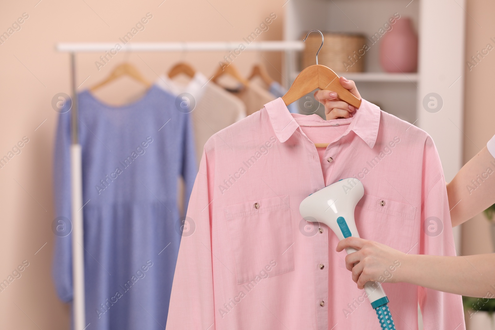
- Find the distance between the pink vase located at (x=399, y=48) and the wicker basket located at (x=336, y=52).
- 0.7 feet
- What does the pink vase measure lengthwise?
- 0.6 feet
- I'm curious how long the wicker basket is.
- 0.7 feet
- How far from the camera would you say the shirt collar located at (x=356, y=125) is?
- 3.9 feet
